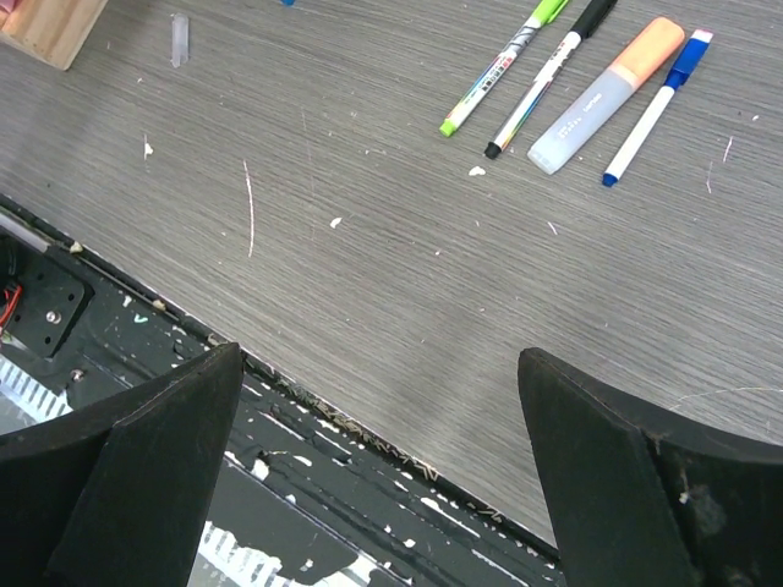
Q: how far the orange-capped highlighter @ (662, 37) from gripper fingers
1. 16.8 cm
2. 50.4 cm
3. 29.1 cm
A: 3.
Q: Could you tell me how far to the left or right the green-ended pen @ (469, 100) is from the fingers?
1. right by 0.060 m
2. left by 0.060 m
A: 1.
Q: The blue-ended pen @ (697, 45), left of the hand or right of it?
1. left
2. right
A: 2.
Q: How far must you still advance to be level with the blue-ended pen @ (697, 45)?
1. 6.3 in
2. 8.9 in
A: 2.
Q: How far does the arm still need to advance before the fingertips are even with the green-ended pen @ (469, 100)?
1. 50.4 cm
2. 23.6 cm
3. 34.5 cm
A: 2.
